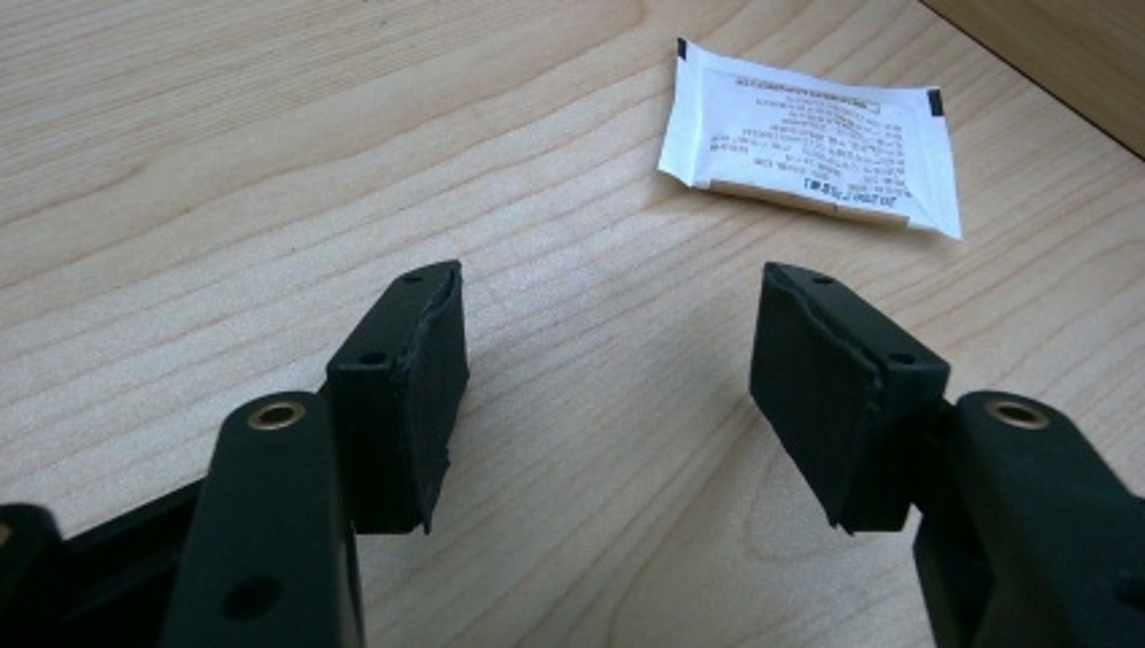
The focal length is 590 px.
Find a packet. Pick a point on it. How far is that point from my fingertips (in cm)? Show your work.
Where the fingertips would meet: at (625, 357), depth ≈ 11.2 cm
Packet: at (806, 141), depth ≈ 13.2 cm
Ahead = object depth - fingertip depth = 13.2 - 11.2 = 2.0 cm
Right of the fingertips ≈ 4.3 cm
Down from the fingertips ≈ -4.8 cm
Distance = √(ahead² + right² + down²) = √(2.0² + 4.3² + (-4.8)²) = 6.7 cm
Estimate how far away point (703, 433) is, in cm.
10.4
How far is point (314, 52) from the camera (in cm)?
14.0
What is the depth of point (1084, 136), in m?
0.151
